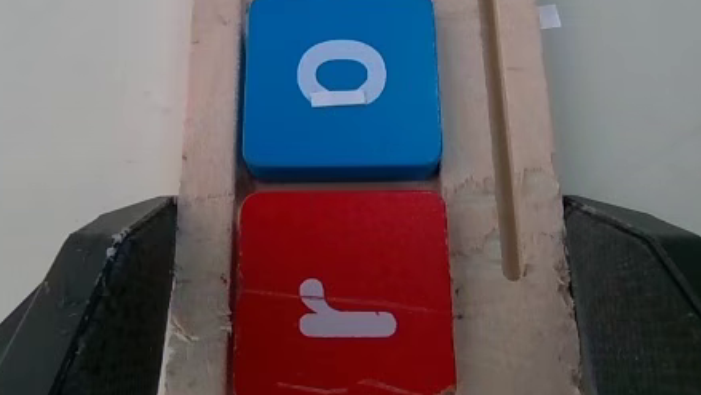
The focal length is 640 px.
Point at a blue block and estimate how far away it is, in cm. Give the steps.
Position in the image: (344, 96)
Edges: (245, 85), (438, 85)
Apparent span = 438 − 245 = 193 px
Actual span ≈ 3.0 cm
Depth = focal length × actual span ÷ apparent span = 640 × 3.0 ÷ 193 = 9.9 cm
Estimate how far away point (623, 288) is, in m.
0.083
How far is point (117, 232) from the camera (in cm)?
8.1
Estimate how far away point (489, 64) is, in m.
0.103
